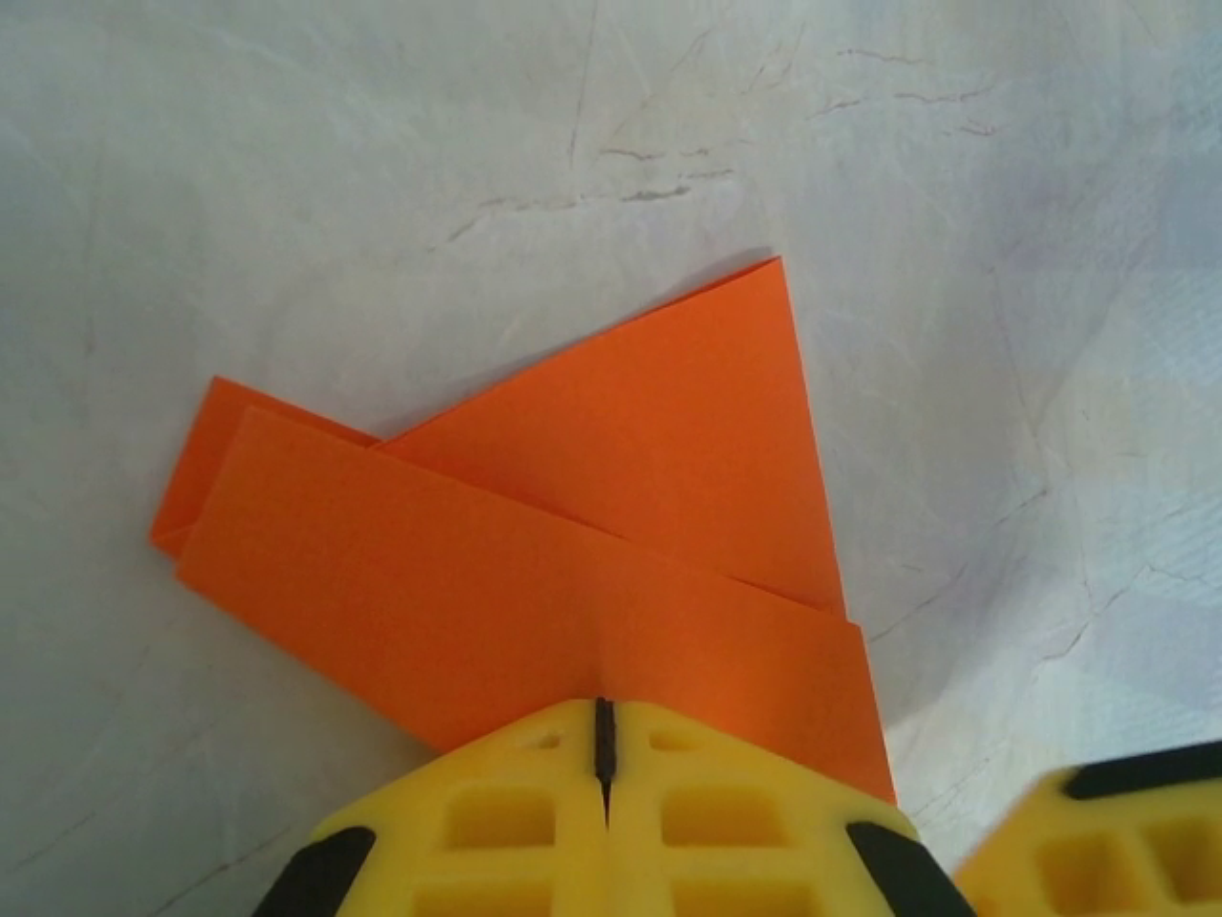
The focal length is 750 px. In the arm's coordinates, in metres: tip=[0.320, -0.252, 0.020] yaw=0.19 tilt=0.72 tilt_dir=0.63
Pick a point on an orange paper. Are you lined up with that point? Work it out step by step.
Orange paper: pixel (631, 478)
Going straight down, the gripper lands at: (589, 733)
Gap right in the image ~ 0.004 m
Gap up in the image ~ 0.034 m
Image right, in the arm's axes = (cos(yaw), sin(yaw)) = (cos(0.19), sin(0.19)) = (0.982, 0.189)
Image up, in the arm's axes = (-sin(yaw), cos(yaw)) = (-0.189, 0.982)
Move = gap right * image right + gap up * image up = 0.004 * (0.982, 0.189) + 0.034 * (-0.189, 0.982) = (-0.002, 0.034) m
Target = tip + move = (0.320, -0.252) + (-0.002, 0.034) = (0.318, -0.218) m
Distance to move = sqrt((-0.002)**2 + 0.034**2) = 0.034 m
Lined up (within 0.02 m)? 0.034 >= 0.02, so no
